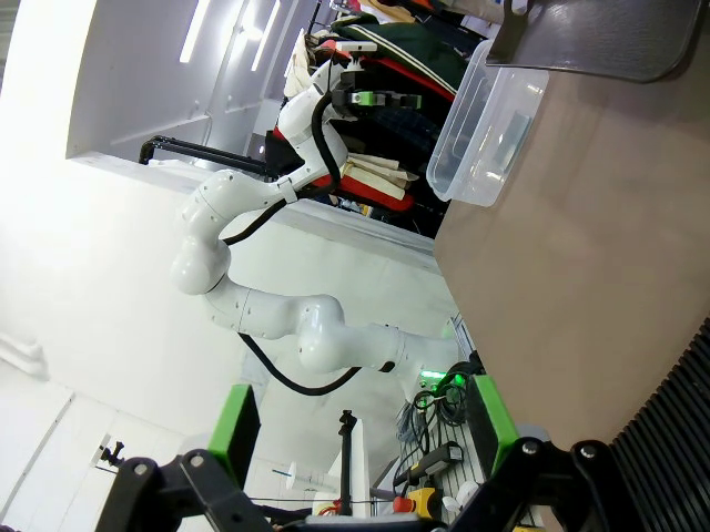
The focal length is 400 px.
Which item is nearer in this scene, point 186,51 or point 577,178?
point 577,178

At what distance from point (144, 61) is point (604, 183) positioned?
2.66 meters

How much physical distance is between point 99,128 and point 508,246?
230.2cm

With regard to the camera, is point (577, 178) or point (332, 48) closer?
point (577, 178)

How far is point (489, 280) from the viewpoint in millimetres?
661

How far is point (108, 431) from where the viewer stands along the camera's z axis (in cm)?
229.1

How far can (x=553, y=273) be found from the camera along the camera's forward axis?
0.49m

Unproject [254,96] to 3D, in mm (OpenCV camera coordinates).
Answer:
(-1431, -2492, 5115)

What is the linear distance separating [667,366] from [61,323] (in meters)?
2.89

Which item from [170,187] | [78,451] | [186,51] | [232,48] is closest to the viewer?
[170,187]

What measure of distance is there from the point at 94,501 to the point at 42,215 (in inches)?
69.46

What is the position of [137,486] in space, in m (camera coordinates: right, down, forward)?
(-0.055, 0.053, 0.080)

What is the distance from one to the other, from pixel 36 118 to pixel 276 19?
12.644 feet

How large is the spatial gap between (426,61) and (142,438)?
2.87 metres

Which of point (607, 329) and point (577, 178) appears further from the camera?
point (577, 178)

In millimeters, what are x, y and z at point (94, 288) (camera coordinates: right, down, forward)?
(-1544, 84, 2010)

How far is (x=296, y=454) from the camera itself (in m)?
2.44

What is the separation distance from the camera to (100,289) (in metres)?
2.01

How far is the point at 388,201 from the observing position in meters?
2.00

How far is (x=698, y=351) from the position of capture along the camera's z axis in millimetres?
233

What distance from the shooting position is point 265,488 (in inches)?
87.76

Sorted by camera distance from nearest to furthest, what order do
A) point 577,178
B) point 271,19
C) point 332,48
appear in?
point 577,178
point 332,48
point 271,19

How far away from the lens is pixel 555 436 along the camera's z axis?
15.17 inches
